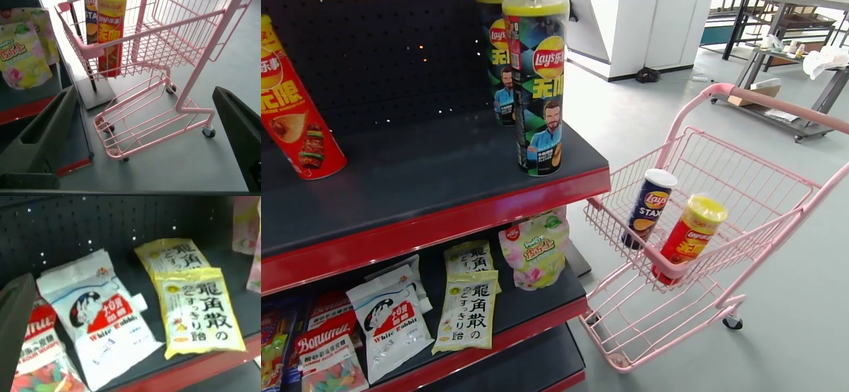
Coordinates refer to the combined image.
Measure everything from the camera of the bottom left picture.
grip width for the snack bags at [194, 309] = 0.12 metres
depth of the snack bags at [194, 309] = 0.54 metres
